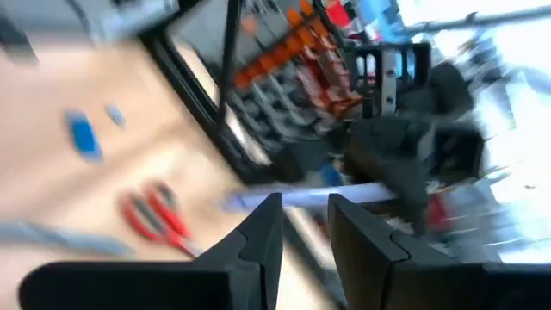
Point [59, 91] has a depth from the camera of 32.5 cm.
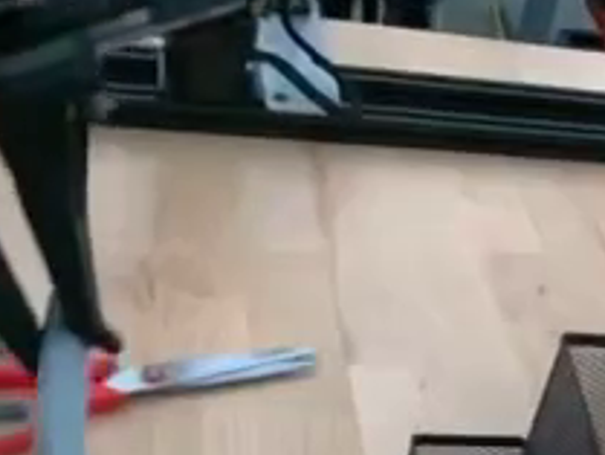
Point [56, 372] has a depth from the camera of 27.4 cm.
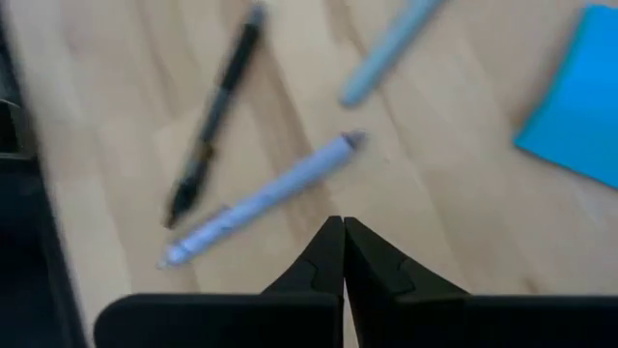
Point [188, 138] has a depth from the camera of 19.4 cm.
